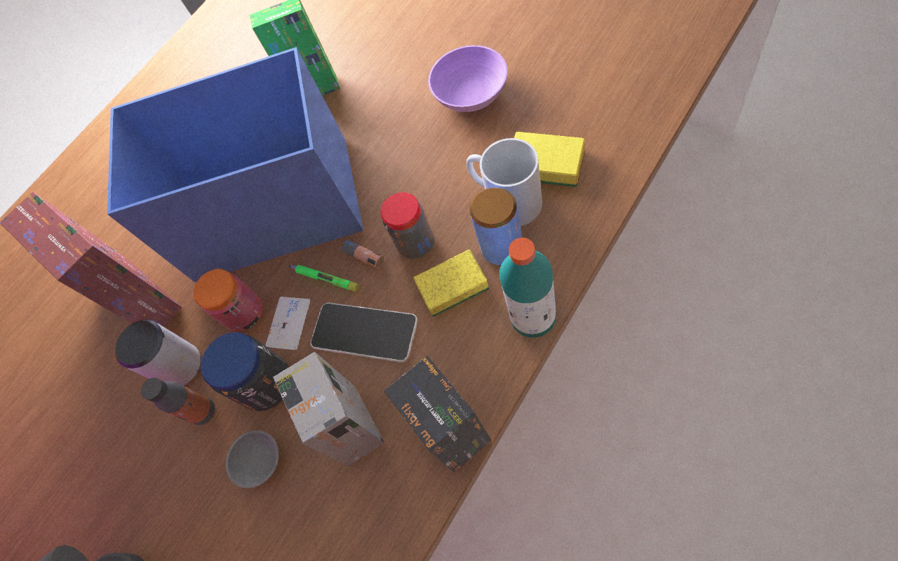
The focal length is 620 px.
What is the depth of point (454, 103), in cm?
110.5
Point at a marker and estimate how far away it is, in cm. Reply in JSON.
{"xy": [325, 278], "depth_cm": 98.8}
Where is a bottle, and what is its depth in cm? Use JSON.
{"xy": [179, 400], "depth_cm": 85.7}
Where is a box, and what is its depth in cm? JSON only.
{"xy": [87, 263], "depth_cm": 84.7}
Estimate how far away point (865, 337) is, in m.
1.39
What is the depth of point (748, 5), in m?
1.08
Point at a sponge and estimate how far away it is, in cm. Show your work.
Position in the image: (557, 157)
Edge pixels: (545, 183), (550, 135)
Size in pixels = √((550 − 545)² + (183 − 135)²) = 48 px
Actual size ≈ 8.0 cm
Distance from the camera = focal length × actual size ÷ size in pixels = 620 × 8.0 ÷ 48 = 103.3 cm
